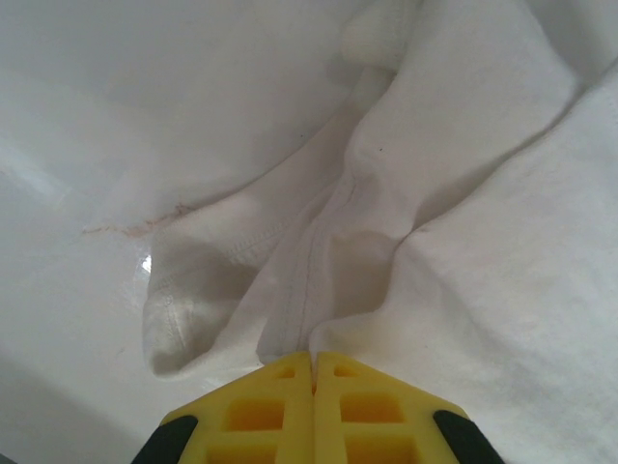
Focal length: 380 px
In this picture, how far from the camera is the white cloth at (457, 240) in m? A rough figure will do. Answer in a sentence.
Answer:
It's about 0.13 m away.
